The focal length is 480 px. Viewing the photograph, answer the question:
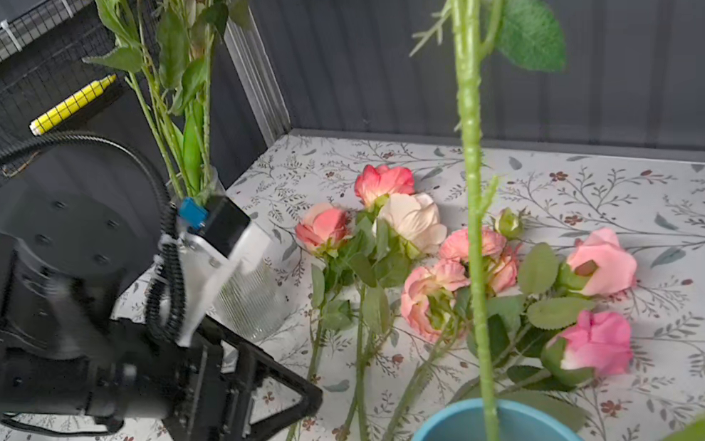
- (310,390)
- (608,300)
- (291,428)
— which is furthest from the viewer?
(608,300)

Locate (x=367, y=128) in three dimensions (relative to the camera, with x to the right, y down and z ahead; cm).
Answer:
(1.5, -15.0, 89.8)

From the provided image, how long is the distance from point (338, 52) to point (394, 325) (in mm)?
470

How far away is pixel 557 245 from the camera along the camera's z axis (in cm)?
56.9

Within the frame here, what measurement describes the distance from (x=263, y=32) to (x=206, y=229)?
68.0 centimetres

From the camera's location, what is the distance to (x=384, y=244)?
0.556 metres

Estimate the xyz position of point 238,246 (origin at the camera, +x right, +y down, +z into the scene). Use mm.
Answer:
(-75, 16, 300)

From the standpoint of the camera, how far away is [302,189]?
0.794m

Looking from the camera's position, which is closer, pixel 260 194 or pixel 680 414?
pixel 680 414

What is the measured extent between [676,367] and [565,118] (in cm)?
34.9

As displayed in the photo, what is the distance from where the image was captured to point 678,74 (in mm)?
614

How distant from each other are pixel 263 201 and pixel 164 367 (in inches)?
21.54

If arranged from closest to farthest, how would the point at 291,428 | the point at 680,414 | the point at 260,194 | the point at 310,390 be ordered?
1. the point at 310,390
2. the point at 680,414
3. the point at 291,428
4. the point at 260,194

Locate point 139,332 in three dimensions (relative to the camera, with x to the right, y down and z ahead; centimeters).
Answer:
(-12.9, 6.3, 26.6)

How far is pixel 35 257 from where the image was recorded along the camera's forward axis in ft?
0.601

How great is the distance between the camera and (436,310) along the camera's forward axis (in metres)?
0.504

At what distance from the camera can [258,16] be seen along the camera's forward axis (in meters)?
0.870

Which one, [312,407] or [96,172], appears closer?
[312,407]

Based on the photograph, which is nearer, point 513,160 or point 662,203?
point 662,203

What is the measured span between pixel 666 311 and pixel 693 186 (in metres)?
0.160

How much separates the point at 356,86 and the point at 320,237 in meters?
0.332

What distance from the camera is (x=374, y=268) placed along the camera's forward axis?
55.6 centimetres

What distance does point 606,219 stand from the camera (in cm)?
57.9
